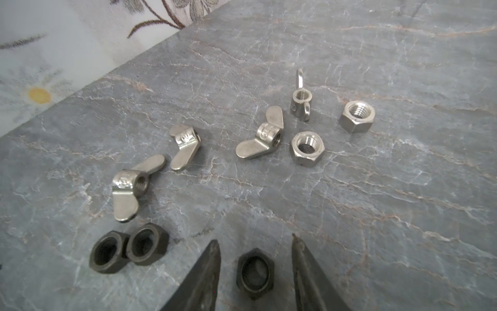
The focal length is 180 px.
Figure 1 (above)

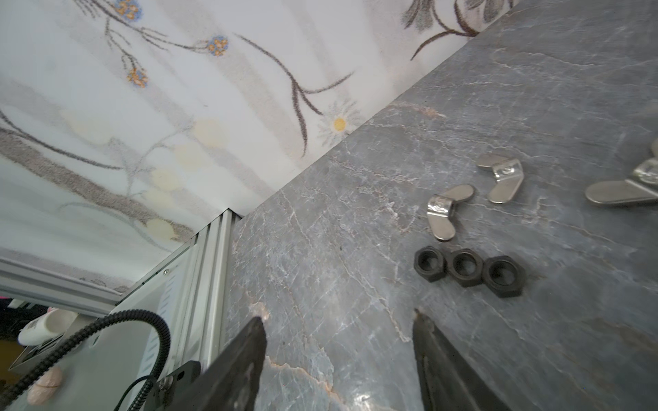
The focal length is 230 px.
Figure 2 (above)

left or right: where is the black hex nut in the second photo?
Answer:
right
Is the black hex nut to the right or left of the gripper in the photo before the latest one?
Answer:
left
